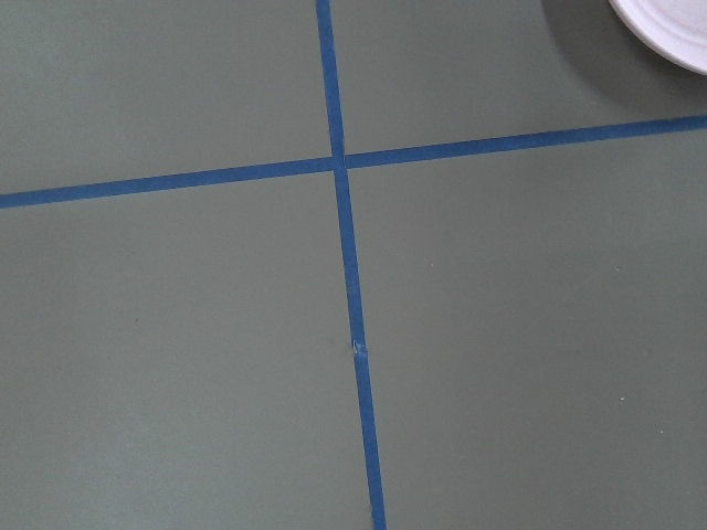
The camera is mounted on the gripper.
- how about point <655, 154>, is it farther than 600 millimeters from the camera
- Nope.
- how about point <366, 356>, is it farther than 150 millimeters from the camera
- Yep.
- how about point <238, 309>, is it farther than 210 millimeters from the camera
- Yep.
